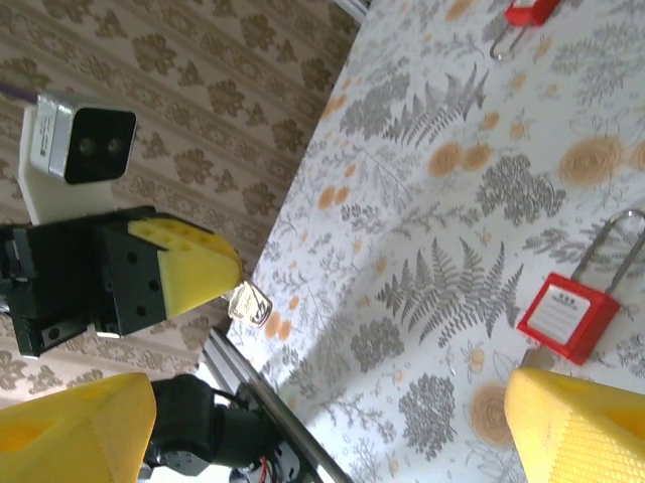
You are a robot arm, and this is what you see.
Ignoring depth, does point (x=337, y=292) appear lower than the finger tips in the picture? No
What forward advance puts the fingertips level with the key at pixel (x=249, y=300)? About 10.6 cm
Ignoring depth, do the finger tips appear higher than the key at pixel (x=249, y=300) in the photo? No
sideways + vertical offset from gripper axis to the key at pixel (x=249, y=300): Left by 4.1 cm, then down by 4.5 cm
